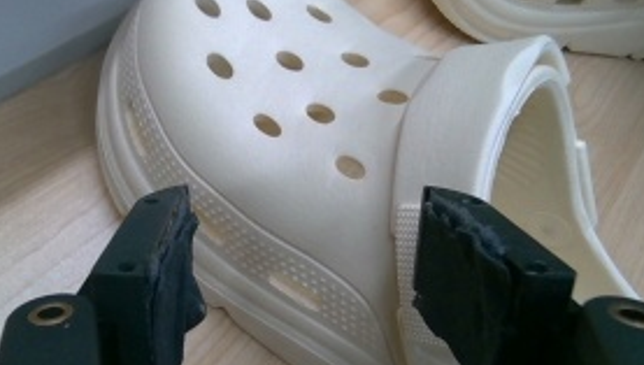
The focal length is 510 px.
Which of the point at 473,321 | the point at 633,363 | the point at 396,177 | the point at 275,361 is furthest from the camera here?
the point at 275,361

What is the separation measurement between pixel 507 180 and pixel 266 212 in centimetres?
9.1

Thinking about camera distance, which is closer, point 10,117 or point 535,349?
point 535,349

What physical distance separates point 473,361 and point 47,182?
15.9 centimetres

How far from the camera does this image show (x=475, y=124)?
129mm

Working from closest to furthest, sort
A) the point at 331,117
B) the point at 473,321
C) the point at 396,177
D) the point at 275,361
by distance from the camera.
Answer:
the point at 473,321
the point at 396,177
the point at 331,117
the point at 275,361

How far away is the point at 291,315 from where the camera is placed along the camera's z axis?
158 millimetres

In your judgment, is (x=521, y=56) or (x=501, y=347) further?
(x=521, y=56)

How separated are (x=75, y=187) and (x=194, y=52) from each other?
0.237 feet

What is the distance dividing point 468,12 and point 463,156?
20.5 centimetres

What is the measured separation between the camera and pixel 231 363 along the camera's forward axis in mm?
174

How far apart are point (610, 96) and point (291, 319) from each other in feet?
0.91

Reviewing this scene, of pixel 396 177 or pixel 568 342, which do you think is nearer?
pixel 568 342

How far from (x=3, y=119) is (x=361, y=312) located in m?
0.15

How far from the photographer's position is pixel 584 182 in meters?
0.18

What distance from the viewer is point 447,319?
0.315 ft

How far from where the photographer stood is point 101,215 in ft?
0.59

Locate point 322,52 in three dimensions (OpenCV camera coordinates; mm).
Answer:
(-1, -41, 166)

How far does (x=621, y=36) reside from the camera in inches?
13.59

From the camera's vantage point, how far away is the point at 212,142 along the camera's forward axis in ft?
0.49

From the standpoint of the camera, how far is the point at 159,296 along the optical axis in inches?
2.95

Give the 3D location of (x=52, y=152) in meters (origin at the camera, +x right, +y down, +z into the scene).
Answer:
(-0.104, -0.012, 0.184)

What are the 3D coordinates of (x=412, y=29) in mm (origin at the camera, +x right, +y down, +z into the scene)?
(49, -86, 300)
